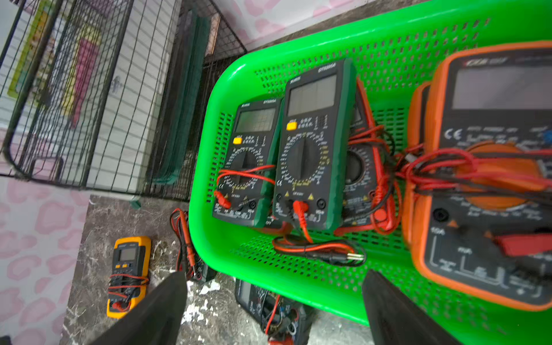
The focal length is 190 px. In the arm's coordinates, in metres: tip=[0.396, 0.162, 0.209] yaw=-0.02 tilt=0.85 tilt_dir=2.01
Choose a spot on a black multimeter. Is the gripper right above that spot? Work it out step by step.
Black multimeter: pixel (319, 102)
Going straight down, the gripper lands at: (327, 257)
Error right in the image ≈ 0.006 m, ignoring height (the point only appears left of the landing spot because of the viewpoint)
Error up in the image ≈ 0.150 m
Image right, in the arm's axes = (cos(yaw), sin(yaw)) = (cos(-0.02), sin(-0.02)) = (1.000, -0.020)
Image up, in the arm's axes = (-sin(yaw), cos(yaw)) = (0.020, 1.000)
Move = error right · image right + error up · image up = 0.006 · (1.000, -0.020) + 0.150 · (0.020, 1.000) = (0.009, 0.150) m
Target = tip + move = (0.396, 0.162) + (0.009, 0.150) = (0.405, 0.312) m
Length of the move = √(0.009² + 0.150²) = 0.150 m
Lined up (within 0.02 m)? 0.150 ≥ 0.02, so no
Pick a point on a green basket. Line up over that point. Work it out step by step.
Green basket: pixel (397, 44)
Going straight down, the gripper lands at: (327, 257)
Error right in the image ≈ 0.088 m
Error up in the image ≈ 0.199 m
Image right, in the arm's axes = (cos(yaw), sin(yaw)) = (cos(-0.02), sin(-0.02)) = (1.000, -0.020)
Image up, in the arm's axes = (-sin(yaw), cos(yaw)) = (0.020, 1.000)
Move = error right · image right + error up · image up = 0.088 · (1.000, -0.020) + 0.199 · (0.020, 1.000) = (0.092, 0.197) m
Target = tip + move = (0.396, 0.162) + (0.092, 0.197) = (0.488, 0.359) m
Length of the move = √(0.092² + 0.197²) = 0.217 m
Lined up before moving (within 0.02 m)? 0.217 ≥ 0.02, so no
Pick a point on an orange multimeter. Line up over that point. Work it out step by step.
Orange multimeter: pixel (489, 101)
Going straight down, the gripper lands at: (327, 257)
Error right in the image ≈ 0.133 m
Error up in the image ≈ 0.112 m
Image right, in the arm's axes = (cos(yaw), sin(yaw)) = (cos(-0.02), sin(-0.02)) = (1.000, -0.020)
Image up, in the arm's axes = (-sin(yaw), cos(yaw)) = (0.020, 1.000)
Move = error right · image right + error up · image up = 0.133 · (1.000, -0.020) + 0.112 · (0.020, 1.000) = (0.135, 0.109) m
Target = tip + move = (0.396, 0.162) + (0.135, 0.109) = (0.531, 0.271) m
Length of the move = √(0.135² + 0.109²) = 0.174 m
Lined up before moving (within 0.02 m)? 0.174 ≥ 0.02, so no
